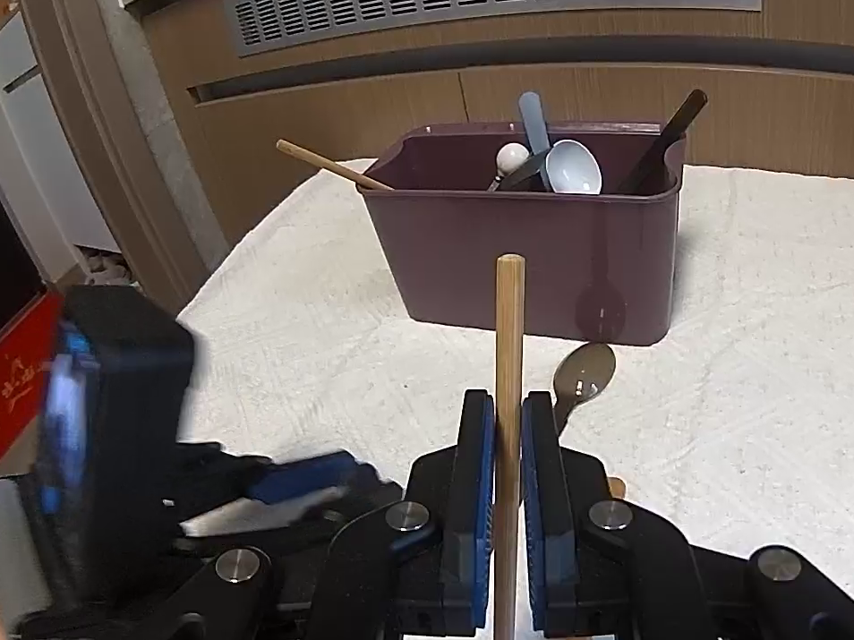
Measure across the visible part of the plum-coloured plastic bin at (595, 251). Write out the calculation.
Physical span ≈ 17.9 cm
Opposite edges: (369, 212), (675, 245)
Span in the image = sqrt((675 - 369)^2 + (245 - 212)^2) = 308 px
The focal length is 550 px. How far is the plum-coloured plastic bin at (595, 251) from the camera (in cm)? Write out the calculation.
Depth = focal length * physical span / span in the image = 550 * 17.9 / 308 = 32.0 cm
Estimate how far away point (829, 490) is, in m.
0.219
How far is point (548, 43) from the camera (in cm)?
48.5
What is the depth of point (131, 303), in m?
0.132
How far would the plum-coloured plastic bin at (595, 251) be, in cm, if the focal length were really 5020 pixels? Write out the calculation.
Depth = focal length * physical span / span in the image = 5020 * 17.9 / 308 = 291.7 cm
